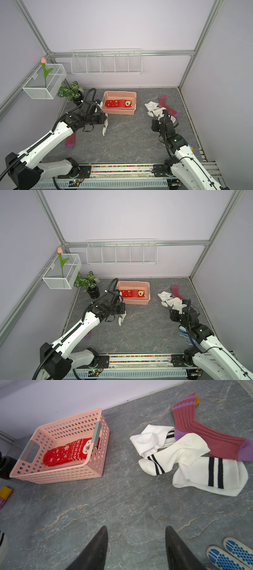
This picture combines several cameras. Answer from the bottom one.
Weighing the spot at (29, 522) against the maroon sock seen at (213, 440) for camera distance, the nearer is the maroon sock seen at (213, 440).
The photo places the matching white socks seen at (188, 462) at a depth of 24.5 centimeters.
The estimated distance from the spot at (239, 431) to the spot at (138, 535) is 35.1 centimeters.
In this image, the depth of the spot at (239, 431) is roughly 25.0 centimeters.
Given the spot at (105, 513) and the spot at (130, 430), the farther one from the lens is the spot at (130, 430).
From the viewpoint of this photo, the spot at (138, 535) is 23.8 centimeters away.
